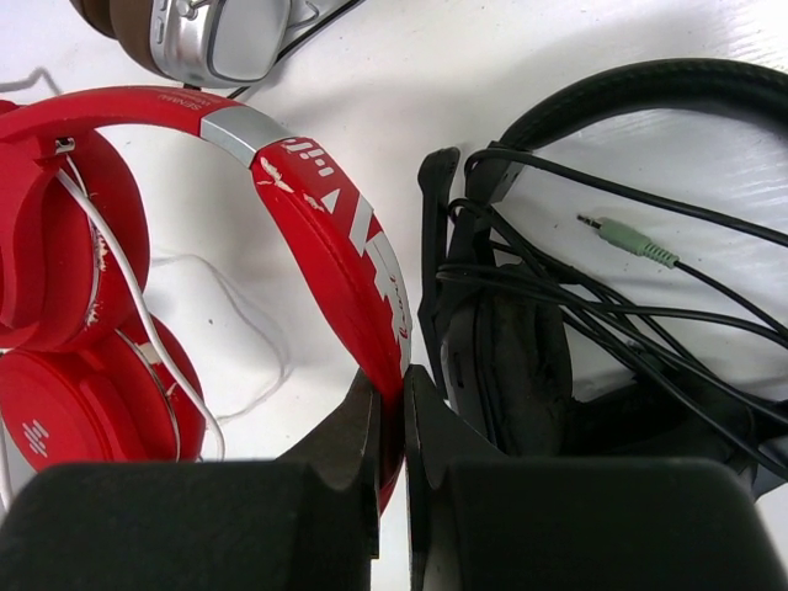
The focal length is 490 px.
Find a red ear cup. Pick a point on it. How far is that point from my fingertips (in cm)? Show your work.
Where the fingertips would meet: pixel (393, 372), depth ≈ 14.9 cm
Red ear cup: pixel (105, 403), depth ≈ 18.0 cm
Ahead = object depth − fingertip depth = 18.0 − 14.9 = 3.1 cm
Right of the fingertips ≈ -10.9 cm
Down from the fingertips ≈ 1.7 cm
Total distance = √(ahead² + right² + down²) = √(3.1² + (-10.9)² + 1.7²) = 11.5 cm
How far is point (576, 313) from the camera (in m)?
0.218
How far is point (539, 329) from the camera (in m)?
0.193
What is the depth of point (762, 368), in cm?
19.9
